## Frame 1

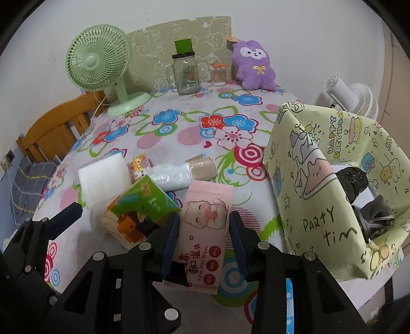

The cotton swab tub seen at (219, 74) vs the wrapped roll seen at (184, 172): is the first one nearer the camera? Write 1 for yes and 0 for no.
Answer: 0
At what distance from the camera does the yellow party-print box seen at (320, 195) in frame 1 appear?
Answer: 76 mm
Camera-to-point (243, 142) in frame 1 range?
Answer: 251 mm
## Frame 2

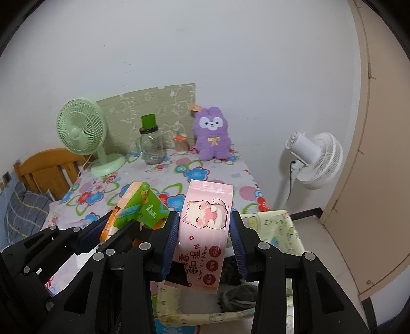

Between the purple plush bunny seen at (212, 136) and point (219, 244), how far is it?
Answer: 496 mm
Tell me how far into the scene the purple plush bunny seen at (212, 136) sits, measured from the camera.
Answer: 562 mm
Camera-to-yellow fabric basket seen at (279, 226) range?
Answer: 243 mm
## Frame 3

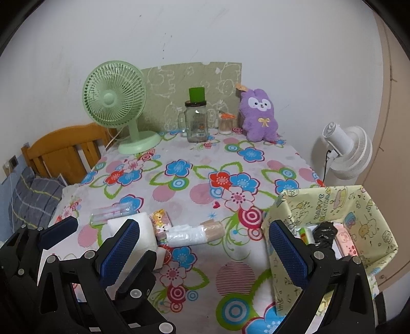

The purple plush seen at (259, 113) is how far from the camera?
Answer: 497 mm
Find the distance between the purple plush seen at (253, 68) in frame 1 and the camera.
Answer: 398 mm
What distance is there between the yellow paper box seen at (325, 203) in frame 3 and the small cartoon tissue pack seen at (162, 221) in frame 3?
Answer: 273 mm
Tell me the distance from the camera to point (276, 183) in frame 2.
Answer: 880 mm
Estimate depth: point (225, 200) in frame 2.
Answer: 127 mm
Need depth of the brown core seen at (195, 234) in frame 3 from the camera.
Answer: 233 mm
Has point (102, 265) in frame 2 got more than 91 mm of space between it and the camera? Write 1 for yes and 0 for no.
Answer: 0
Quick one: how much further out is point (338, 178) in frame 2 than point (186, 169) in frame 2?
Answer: 341 mm
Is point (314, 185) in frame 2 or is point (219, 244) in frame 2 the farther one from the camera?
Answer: Point (314, 185) in frame 2
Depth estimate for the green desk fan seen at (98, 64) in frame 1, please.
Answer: 270 mm
